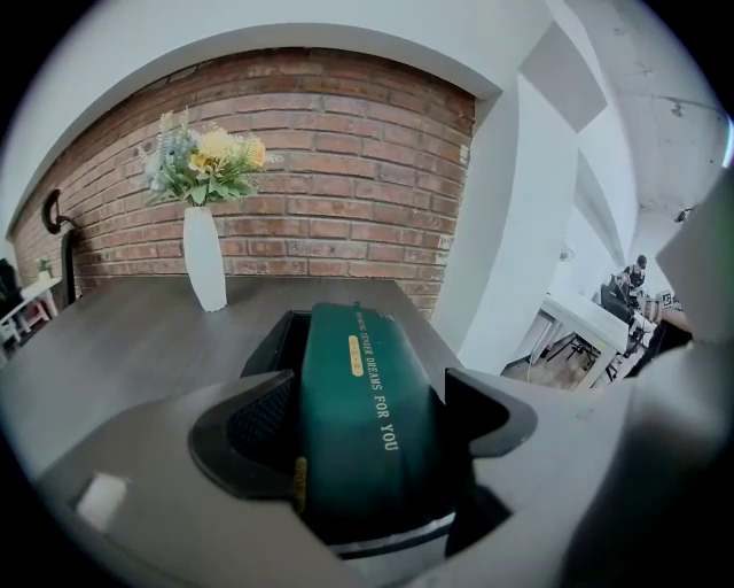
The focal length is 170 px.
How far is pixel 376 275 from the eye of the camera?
1.794 ft

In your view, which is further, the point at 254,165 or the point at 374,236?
the point at 374,236

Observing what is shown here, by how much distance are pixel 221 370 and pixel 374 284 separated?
16.49 inches

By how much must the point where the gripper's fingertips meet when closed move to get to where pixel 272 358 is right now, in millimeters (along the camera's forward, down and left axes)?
(9, -1, 83)

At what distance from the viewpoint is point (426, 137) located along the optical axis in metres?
0.39

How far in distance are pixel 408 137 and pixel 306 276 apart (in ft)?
1.64

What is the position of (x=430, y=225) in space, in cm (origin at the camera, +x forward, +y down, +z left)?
(51.2, -20.7, -19.3)

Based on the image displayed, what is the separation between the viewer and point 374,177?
0.42 meters

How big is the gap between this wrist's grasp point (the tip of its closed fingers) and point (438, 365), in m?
0.19

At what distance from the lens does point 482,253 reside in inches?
17.19

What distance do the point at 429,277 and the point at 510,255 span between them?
27.1 cm

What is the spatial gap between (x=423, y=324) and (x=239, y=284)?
0.47m

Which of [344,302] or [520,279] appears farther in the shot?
[520,279]

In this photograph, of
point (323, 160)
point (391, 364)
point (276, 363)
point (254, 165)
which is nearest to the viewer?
point (391, 364)

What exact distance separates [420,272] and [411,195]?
251 millimetres

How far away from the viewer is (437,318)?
643mm

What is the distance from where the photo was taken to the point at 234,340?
0.24 metres

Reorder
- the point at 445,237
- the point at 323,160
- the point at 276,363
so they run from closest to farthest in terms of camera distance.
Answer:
the point at 276,363, the point at 323,160, the point at 445,237

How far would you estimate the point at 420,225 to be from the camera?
0.51m

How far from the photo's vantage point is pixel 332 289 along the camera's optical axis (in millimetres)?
448

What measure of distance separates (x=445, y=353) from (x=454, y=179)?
0.51 m

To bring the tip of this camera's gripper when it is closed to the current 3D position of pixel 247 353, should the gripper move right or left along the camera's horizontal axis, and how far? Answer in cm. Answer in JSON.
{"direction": "left", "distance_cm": 19.3}

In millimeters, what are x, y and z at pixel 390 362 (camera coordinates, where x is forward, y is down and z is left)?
(92, 40, -12)

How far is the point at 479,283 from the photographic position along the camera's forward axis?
1.475 feet

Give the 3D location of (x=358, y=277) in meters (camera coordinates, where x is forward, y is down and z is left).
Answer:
(0.539, -0.043, 0.035)

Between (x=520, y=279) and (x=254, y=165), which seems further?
(x=520, y=279)

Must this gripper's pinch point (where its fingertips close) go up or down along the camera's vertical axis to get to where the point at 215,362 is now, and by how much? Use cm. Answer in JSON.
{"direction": "down", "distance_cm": 5.1}
